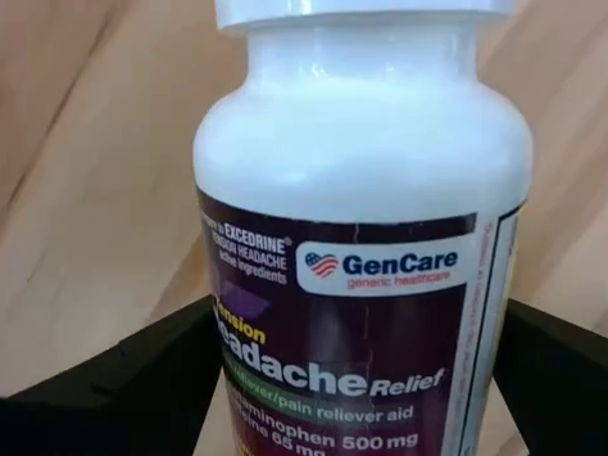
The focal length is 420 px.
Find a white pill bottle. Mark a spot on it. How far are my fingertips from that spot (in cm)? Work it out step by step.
Where the fingertips would meet: pixel (356, 307), depth ~ 11.0 cm
White pill bottle: pixel (363, 149), depth ~ 5.8 cm
Ahead = object depth - fingertip depth = 5.8 - 11.0 = -5.2 cm
Right of the fingertips ~ -0.4 cm
Down from the fingertips ~ -3.1 cm
Distance = sqrt(ahead**2 + right**2 + down**2) = sqrt((-5.2)**2 + (-0.4)**2 + (-3.1)**2) = 6.1 cm
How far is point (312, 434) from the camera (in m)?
0.074
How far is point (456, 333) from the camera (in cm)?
6.9
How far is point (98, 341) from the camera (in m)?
0.106
